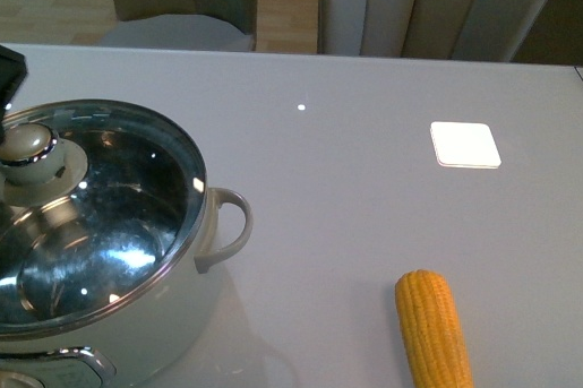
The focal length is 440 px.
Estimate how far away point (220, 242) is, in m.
0.35
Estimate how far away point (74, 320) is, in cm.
27.9
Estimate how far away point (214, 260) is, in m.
0.34
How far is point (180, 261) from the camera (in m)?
0.32
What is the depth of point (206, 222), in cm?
34.8
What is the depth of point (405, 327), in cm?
40.5
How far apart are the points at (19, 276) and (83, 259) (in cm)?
5.8
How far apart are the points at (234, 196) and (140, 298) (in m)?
0.13
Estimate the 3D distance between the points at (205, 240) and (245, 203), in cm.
5.3
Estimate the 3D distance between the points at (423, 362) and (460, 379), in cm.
3.0
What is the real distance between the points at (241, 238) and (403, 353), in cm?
18.4
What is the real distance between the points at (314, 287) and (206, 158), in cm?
18.3
